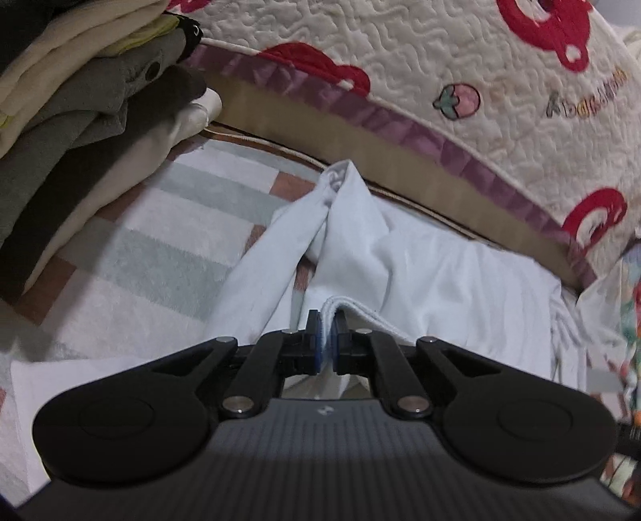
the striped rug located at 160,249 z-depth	249 mm.
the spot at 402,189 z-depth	503 mm.
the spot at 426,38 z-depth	337 mm.
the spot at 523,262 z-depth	431 mm.
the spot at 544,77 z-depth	332 mm.
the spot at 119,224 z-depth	245 mm.
